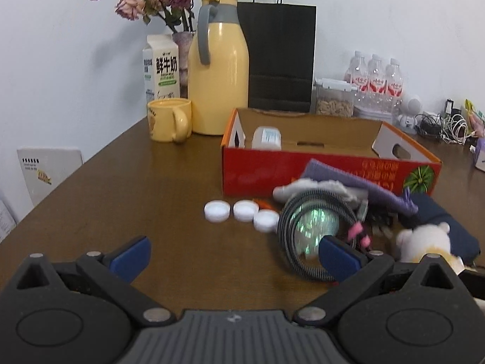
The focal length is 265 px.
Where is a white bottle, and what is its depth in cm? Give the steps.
Position in the image: (267, 138)
Edge pixels: (253, 137), (281, 139)
Size in pixels = √((281 − 253)² + (139 − 137)²) = 28 px
Actual size ≈ 4.1 cm
Depth = focal length × actual size ÷ size in pixels = 265 × 4.1 ÷ 28 = 38.8 cm
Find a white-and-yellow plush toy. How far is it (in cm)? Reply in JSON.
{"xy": [425, 240], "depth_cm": 19.4}
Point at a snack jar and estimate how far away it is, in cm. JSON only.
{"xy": [334, 99], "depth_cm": 64.4}
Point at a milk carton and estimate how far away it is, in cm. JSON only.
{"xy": [163, 71], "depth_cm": 60.3}
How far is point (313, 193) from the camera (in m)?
0.254
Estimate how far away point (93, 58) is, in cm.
76.1
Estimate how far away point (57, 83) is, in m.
0.801
